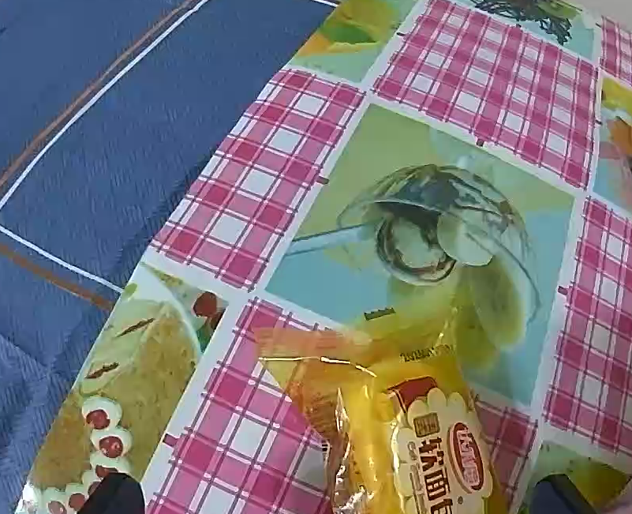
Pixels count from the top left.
### Which has the lower depth value, the point at (334, 174) or the point at (485, 505)? Use a full sentence.
Checking the point at (334, 174) against the point at (485, 505), the one with less depth is the point at (485, 505).

### The point at (463, 496) vs the point at (319, 130), which is nearer the lens? Use a full sentence.
Of the point at (463, 496) and the point at (319, 130), the camera is closer to the point at (463, 496).

### What is the depth value of the point at (28, 110)? Use a full sentence.
Measured from the camera, the point at (28, 110) is 228 millimetres away.

### How far away from the viewer does the point at (592, 185) sit? Use a full sentence.
The photo places the point at (592, 185) at a depth of 226 millimetres.

### At what distance from the camera does the point at (520, 407) appear? Use a full sentence.
In camera coordinates, the point at (520, 407) has a depth of 170 millimetres.

### Measure the straight-line distance from the point at (592, 185) to the point at (334, 174). Reply in plain English.
Straight-line distance, the point at (592, 185) to the point at (334, 174): 136 millimetres.

